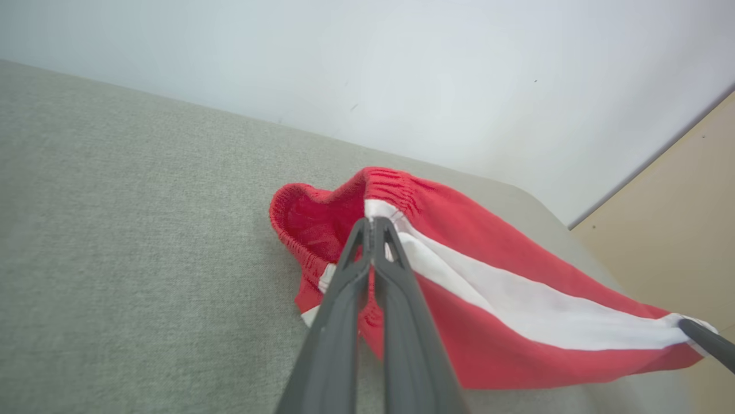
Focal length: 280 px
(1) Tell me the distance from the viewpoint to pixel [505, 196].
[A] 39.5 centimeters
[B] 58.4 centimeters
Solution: [B] 58.4 centimeters
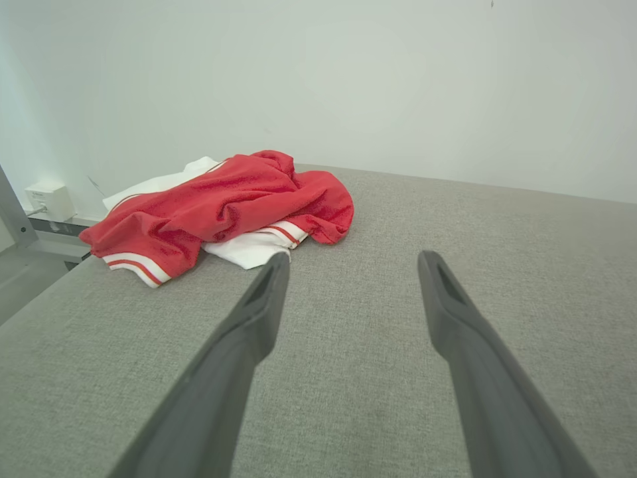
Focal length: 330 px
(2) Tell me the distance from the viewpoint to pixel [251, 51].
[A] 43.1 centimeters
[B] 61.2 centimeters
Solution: [B] 61.2 centimeters
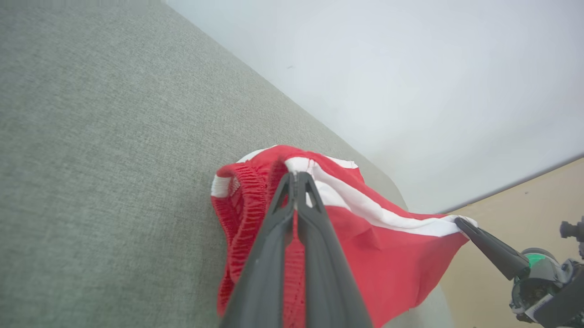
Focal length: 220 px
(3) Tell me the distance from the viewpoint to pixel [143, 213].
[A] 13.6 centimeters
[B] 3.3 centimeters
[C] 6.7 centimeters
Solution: [A] 13.6 centimeters
